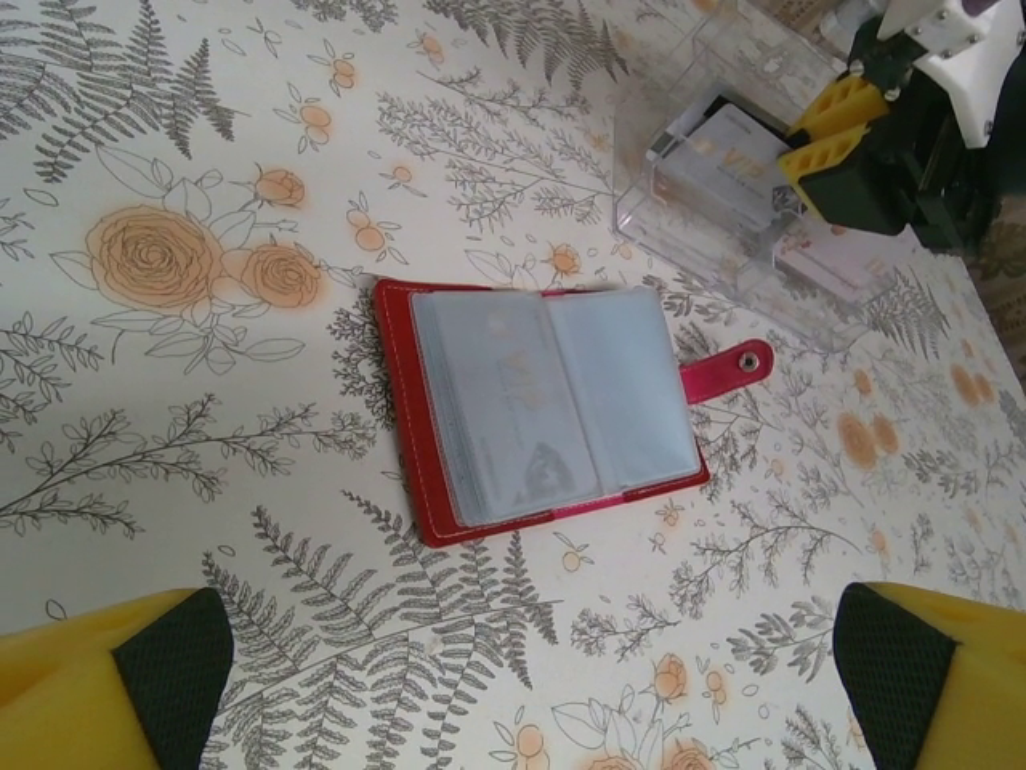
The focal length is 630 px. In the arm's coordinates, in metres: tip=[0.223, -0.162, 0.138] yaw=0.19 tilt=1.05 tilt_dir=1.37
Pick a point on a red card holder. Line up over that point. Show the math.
Red card holder: at (743, 364)
Where the gripper would land: (302, 664)
Offset right in the picture ≈ 0.193 m
Offset up in the picture ≈ 0.142 m
Picture right, in the arm's axes = (cos(yaw), sin(yaw)) = (cos(0.19), sin(0.19)) = (0.982, 0.189)
Picture up, in the arm's axes = (-sin(yaw), cos(yaw)) = (-0.189, 0.982)
Move = offset right × picture right + offset up × picture up = 0.193 × (0.982, 0.189) + 0.142 × (-0.189, 0.982) = (0.163, 0.176) m
Target = tip + move = (0.223, -0.162) + (0.163, 0.176) = (0.386, 0.014) m
Distance to move = √(0.163² + 0.176²) = 0.240 m
Lined up already (within 0.02 m)? 0.240 ≥ 0.02, so no
